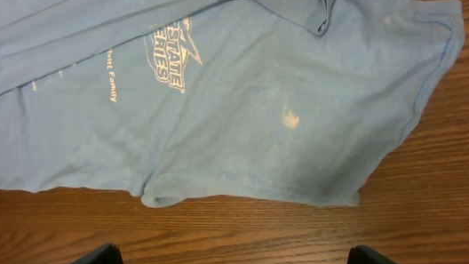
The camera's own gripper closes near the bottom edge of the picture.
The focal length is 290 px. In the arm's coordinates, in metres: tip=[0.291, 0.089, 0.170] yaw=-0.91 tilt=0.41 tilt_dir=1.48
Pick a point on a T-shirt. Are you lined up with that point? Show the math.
T-shirt: pixel (257, 102)
Spot straight below the gripper: (293, 164)
Error right in the picture: about -0.035 m
Error up in the picture: about 0.055 m
Picture right, in the arm's axes = (cos(yaw), sin(yaw)) = (cos(-0.91), sin(-0.91)) = (0.614, -0.790)
Picture up, in the arm's axes = (-sin(yaw), cos(yaw)) = (0.790, 0.614)
Move = error right * picture right + error up * picture up = -0.035 * (0.614, -0.790) + 0.055 * (0.790, 0.614) = (0.022, 0.061) m
Target = tip + move = (0.291, 0.089) + (0.022, 0.061) = (0.313, 0.150) m
Distance to move = sqrt(0.022^2 + 0.061^2) = 0.065 m
Lined up (within 0.02 m)? 0.065 >= 0.02, so no
